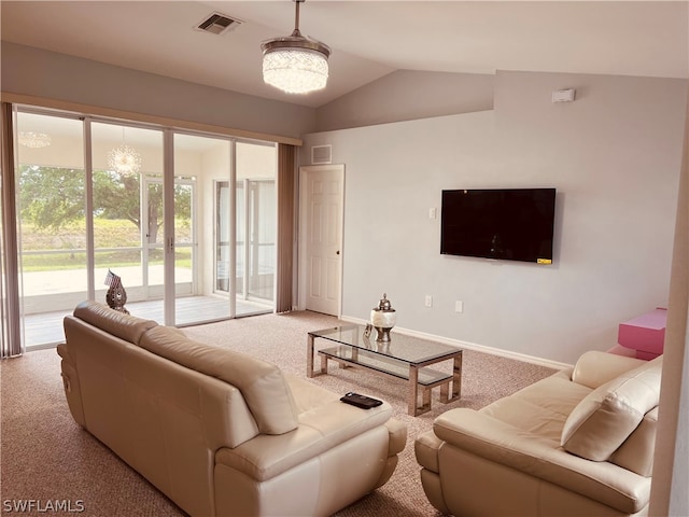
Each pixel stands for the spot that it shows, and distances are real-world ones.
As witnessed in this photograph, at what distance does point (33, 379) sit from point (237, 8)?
3.56 meters

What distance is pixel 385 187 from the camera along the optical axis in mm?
5973

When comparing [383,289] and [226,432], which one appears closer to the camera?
[226,432]

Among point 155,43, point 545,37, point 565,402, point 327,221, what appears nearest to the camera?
point 565,402

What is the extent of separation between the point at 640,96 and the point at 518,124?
104cm

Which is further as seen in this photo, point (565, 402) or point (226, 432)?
point (565, 402)

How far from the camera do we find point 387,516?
7.57 feet

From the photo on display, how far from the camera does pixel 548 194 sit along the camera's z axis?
4.58 metres

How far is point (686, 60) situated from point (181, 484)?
3.94 meters

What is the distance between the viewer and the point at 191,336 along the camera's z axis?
214 inches

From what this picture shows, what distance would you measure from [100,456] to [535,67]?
4.55 meters

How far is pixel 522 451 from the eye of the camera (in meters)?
1.91

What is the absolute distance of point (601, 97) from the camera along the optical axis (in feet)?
14.1

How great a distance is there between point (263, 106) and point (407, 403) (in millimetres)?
4486

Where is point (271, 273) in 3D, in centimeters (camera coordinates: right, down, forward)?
(-104, 21, 696)

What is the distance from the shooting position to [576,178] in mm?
4477

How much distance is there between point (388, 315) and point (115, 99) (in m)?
3.72

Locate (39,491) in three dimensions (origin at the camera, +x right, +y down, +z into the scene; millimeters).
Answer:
(-1543, 1179, 2453)

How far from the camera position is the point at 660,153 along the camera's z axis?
13.2 feet

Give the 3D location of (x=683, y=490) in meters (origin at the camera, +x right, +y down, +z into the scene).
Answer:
(0.70, 0.48, 1.01)

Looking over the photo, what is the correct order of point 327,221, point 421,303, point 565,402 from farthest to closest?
1. point 327,221
2. point 421,303
3. point 565,402

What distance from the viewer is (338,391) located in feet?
12.9

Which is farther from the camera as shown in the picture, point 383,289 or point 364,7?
point 383,289
